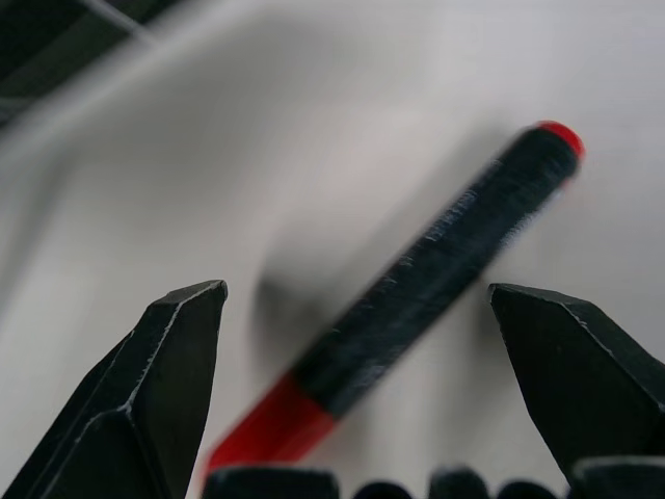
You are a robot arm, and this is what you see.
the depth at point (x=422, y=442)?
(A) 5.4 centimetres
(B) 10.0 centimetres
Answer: B
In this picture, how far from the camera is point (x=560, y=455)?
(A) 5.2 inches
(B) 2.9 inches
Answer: B
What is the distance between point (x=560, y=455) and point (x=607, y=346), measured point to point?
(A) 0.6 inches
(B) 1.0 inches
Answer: B
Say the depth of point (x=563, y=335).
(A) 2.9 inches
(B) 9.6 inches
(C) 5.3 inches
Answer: A
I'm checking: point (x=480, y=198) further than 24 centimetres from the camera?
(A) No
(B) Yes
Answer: A
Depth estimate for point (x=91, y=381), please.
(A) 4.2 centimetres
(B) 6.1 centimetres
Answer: B
